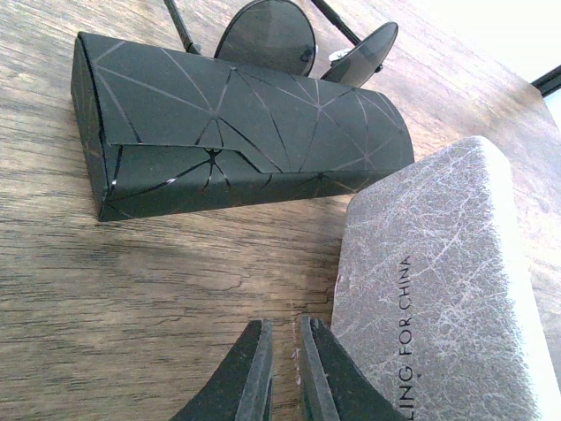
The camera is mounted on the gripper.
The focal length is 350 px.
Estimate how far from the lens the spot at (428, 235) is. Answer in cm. 11 centimetres.
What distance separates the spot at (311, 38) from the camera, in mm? 163 millimetres.
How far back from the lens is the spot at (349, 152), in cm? 16 centimetres.
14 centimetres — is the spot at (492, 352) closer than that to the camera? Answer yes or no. Yes.
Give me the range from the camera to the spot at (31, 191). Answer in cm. 11 centimetres.
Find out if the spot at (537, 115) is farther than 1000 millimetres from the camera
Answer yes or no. No.
